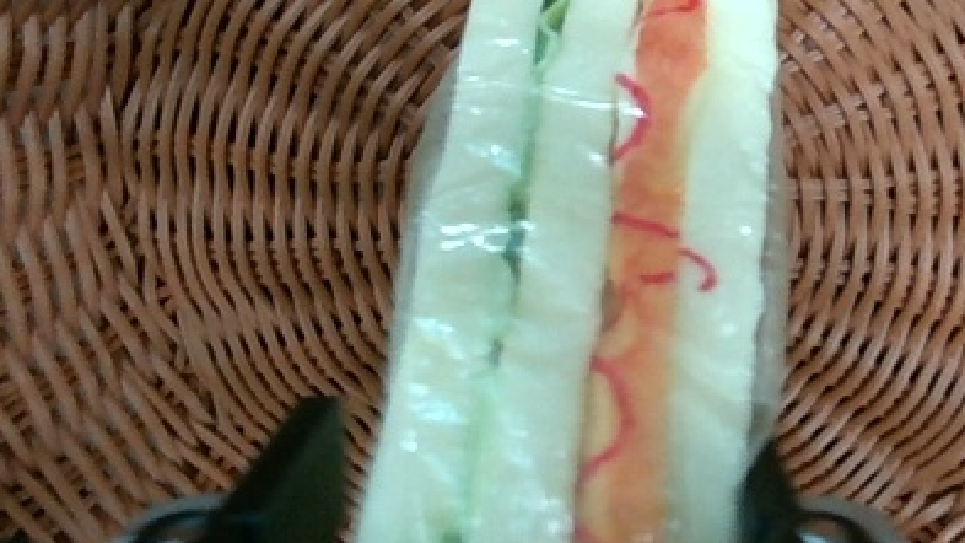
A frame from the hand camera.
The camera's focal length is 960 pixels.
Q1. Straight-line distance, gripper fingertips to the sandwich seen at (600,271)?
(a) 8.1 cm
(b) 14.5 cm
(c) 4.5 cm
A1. c

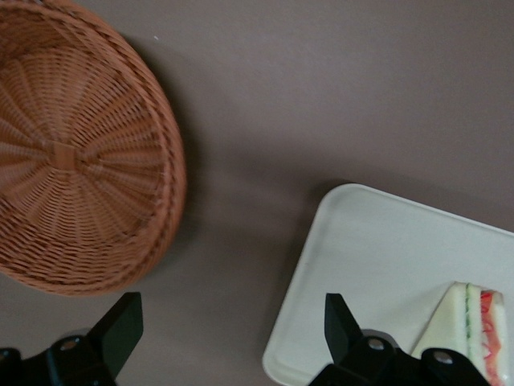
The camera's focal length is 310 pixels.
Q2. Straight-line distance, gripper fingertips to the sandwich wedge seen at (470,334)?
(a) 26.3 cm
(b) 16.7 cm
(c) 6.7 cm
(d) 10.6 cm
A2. a

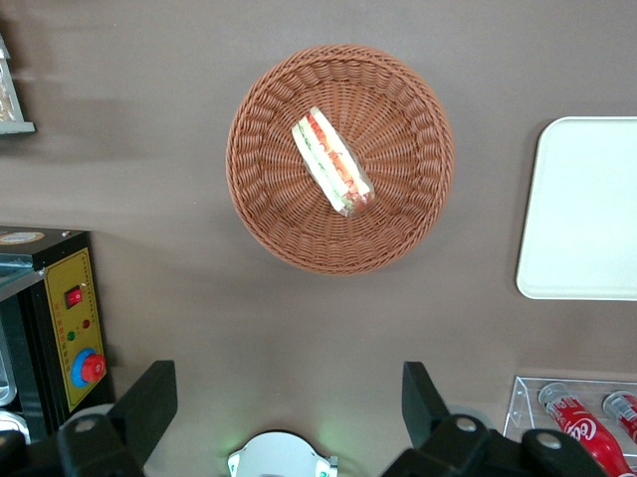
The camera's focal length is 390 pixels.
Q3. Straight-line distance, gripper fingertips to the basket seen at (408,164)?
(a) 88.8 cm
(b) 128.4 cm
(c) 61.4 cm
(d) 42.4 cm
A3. d

